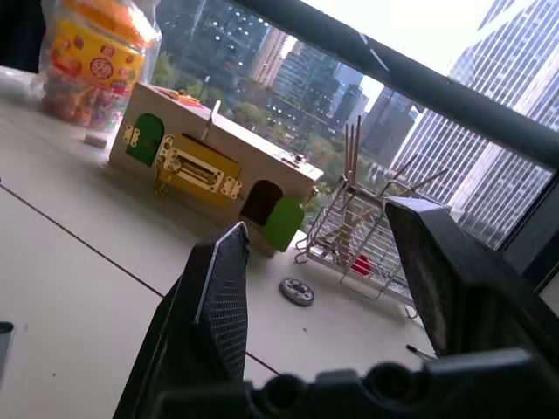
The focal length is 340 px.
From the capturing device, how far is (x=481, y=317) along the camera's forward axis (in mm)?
73

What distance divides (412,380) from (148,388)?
0.05 metres

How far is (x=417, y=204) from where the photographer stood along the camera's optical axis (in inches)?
3.45

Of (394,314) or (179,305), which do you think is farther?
(394,314)

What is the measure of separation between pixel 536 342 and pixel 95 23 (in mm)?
589

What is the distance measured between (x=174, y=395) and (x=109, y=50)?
1.797ft

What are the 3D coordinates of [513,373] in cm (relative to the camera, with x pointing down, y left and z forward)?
(2.5, -3.5, 5.0)

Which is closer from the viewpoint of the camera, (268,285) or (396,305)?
(268,285)

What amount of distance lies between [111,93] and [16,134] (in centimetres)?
15.8

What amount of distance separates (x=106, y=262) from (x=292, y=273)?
0.721 feet

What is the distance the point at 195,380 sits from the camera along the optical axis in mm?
71

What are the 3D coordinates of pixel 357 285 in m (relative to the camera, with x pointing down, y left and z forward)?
(0.115, -0.115, 0.503)

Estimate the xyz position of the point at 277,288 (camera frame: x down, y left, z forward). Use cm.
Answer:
(9.0, 0.2, 37.7)

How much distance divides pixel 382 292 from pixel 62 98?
0.55 meters

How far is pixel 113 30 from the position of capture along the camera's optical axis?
48.9 centimetres

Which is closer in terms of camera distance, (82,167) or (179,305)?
(179,305)

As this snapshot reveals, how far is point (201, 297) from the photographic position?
71mm

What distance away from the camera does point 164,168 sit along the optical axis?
1.424 feet

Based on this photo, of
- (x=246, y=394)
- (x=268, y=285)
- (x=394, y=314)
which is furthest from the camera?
(x=394, y=314)

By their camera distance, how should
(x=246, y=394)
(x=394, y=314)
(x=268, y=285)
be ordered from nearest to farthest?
1. (x=246, y=394)
2. (x=268, y=285)
3. (x=394, y=314)

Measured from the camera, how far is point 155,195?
1.393 ft

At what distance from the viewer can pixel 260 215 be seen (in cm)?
44.7

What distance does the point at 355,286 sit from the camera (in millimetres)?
489
